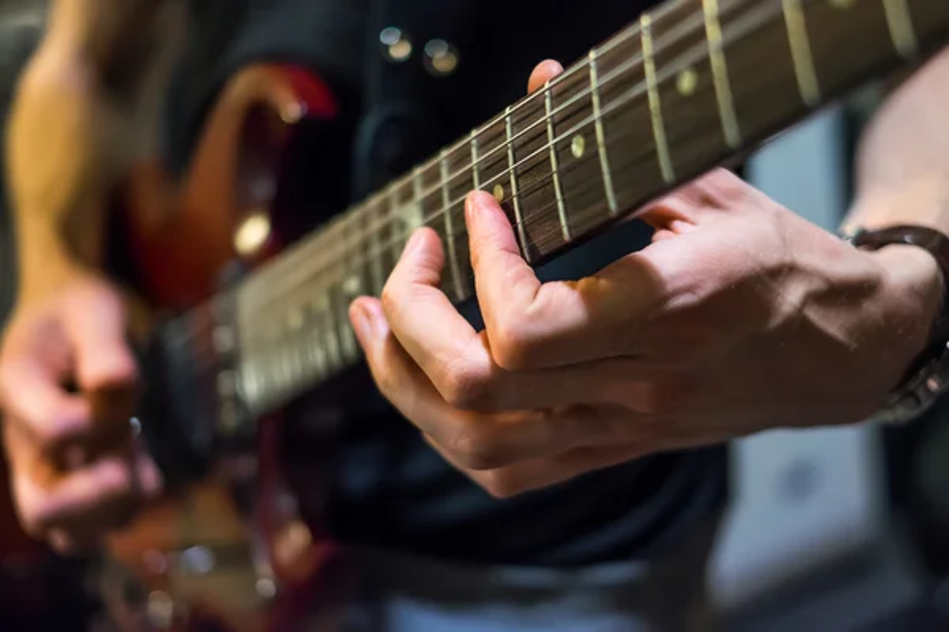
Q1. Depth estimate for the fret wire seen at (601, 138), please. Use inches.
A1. roughly 15.3 inches

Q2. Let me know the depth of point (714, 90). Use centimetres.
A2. roughly 35.8 centimetres

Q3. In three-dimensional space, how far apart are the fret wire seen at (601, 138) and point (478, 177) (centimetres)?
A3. roughly 6.4 centimetres

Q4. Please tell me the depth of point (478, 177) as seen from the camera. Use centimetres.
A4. roughly 44.3 centimetres

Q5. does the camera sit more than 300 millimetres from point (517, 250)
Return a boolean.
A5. true

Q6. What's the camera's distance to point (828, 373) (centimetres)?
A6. roughly 42.9 centimetres

